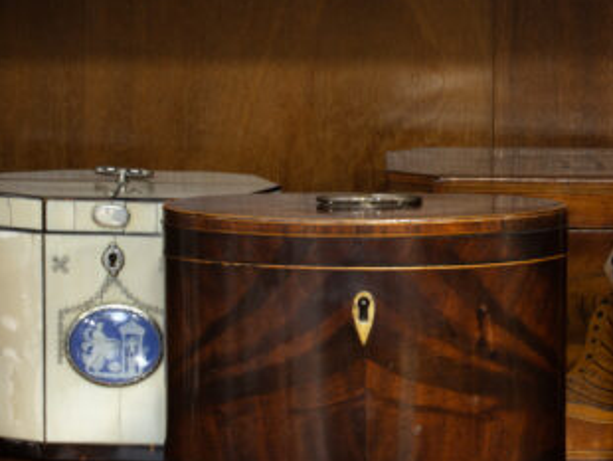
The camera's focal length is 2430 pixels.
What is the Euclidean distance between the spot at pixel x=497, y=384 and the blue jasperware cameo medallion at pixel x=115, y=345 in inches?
7.4 inches.
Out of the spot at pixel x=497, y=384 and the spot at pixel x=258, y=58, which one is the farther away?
The spot at pixel x=258, y=58.
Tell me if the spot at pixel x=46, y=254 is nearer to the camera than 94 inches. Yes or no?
Yes.
